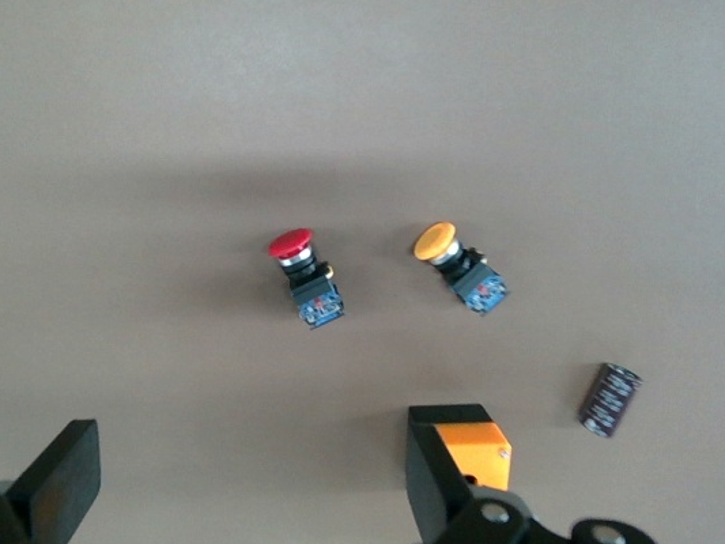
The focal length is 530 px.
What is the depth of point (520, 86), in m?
0.418
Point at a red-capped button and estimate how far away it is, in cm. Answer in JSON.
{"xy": [291, 242], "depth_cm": 42.6}
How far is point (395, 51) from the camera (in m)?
0.410
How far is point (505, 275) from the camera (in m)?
0.460
